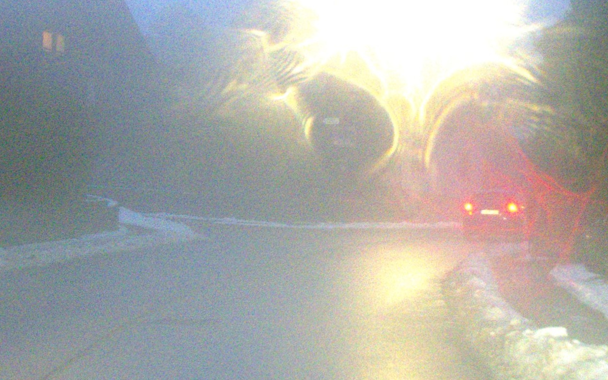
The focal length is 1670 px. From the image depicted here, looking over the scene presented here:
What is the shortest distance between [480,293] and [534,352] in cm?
832

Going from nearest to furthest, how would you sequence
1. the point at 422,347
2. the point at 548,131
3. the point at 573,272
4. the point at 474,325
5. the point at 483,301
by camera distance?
the point at 422,347 → the point at 474,325 → the point at 483,301 → the point at 573,272 → the point at 548,131

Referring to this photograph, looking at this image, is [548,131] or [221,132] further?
[221,132]

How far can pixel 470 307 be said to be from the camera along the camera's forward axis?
1923 cm

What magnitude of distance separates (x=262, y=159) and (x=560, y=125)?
91.3 ft

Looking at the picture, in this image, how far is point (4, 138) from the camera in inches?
1206

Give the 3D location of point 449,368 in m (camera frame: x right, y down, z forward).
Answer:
(1.16, 1.42, 13.27)

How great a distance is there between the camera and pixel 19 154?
30731 mm

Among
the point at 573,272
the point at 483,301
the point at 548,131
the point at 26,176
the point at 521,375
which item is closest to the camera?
the point at 521,375

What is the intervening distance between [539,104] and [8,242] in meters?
10.3

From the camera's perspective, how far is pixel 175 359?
45.8 ft

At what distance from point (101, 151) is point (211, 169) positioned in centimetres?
1971

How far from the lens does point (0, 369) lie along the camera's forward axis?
13091 mm

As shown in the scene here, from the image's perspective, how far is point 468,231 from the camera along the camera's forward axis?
47.9m

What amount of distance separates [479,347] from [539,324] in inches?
23.7

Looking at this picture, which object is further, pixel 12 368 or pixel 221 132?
pixel 221 132

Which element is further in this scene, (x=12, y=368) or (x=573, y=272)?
(x=573, y=272)

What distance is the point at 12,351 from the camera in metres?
14.4

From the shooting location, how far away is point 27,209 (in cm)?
3169

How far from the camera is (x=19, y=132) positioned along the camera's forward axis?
30.8 metres

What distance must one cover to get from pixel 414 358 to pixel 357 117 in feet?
147

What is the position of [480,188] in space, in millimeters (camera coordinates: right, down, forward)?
(5063, -39, 47872)

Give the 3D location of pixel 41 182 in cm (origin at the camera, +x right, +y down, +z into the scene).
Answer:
(-511, -14, 3263)
